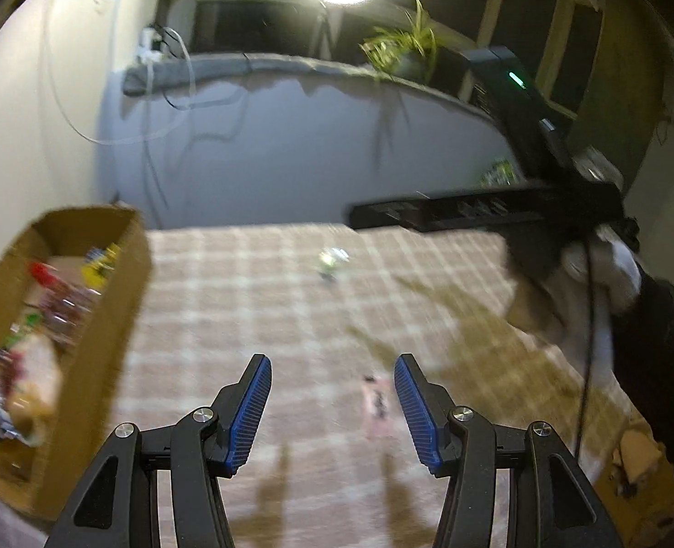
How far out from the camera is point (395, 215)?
0.153m

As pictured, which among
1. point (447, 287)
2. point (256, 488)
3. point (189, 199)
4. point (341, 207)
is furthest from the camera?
point (341, 207)

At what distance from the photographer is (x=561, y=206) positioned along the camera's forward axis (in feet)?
0.321

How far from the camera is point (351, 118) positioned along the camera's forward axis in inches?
24.99

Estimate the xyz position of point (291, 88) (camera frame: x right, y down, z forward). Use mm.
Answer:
(-103, -428, 541)

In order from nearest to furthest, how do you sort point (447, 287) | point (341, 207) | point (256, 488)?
point (256, 488) < point (447, 287) < point (341, 207)

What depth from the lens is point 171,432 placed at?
0.062 meters

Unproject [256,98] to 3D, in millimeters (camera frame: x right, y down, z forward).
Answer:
(-181, -404, 534)

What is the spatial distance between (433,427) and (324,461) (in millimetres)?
121

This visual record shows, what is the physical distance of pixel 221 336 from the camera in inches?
8.00

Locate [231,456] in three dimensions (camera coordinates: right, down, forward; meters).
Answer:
(-0.028, 0.048, 0.059)

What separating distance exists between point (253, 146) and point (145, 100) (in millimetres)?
304

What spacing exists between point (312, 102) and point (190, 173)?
34.5 cm

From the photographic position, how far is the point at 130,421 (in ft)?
0.434

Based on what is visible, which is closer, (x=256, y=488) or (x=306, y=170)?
(x=256, y=488)

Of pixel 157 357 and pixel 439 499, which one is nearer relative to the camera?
pixel 439 499

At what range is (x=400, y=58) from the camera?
54.7cm

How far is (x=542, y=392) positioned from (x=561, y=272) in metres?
0.174

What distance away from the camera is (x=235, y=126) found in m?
0.565

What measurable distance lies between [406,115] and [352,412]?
736 mm

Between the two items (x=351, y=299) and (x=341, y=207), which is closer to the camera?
(x=351, y=299)

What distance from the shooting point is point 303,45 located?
1014mm

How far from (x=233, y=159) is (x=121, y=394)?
0.612 m
